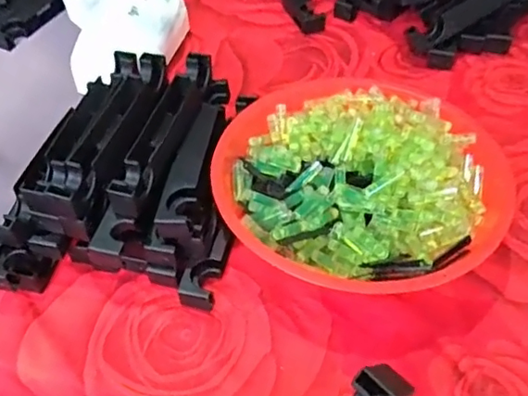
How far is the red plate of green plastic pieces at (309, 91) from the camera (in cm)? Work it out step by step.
Opposite edges: (210, 182), (516, 184)
True span ≈ 28.4 cm
Span in pixels = √((516 − 210)² + (184 − 182)²) = 306 px
Focal length ≈ 560 px
Distance from the camera = focal length × true span ÷ span in pixels = 560 × 28.4 ÷ 306 = 52.0 cm
